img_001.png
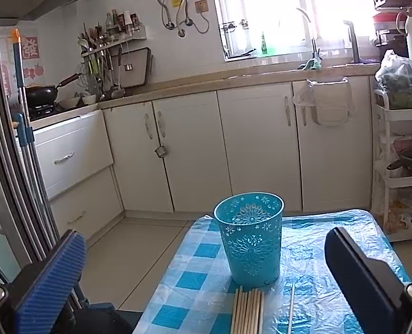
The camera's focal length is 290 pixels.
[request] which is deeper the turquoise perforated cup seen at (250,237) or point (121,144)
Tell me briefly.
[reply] Point (121,144) is further away.
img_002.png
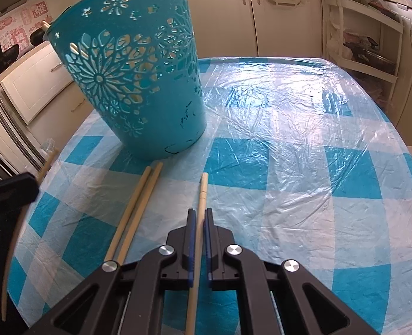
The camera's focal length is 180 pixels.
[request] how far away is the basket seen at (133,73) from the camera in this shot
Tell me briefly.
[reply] 0.10 m, roughly.
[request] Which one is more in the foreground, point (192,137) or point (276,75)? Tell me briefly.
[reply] That would be point (192,137).
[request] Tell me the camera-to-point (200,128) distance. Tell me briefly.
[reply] Somewhere near 0.18 m.
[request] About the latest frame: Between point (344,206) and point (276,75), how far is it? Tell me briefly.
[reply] About 0.22 m, straight-line.
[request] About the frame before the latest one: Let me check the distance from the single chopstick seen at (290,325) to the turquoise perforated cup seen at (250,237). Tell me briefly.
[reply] Straight line: 0.17 m.
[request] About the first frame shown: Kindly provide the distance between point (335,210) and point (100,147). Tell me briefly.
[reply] Estimated: 1.34 m.
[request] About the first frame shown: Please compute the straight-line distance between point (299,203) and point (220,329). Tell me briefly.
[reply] Looks like 1.11 m.
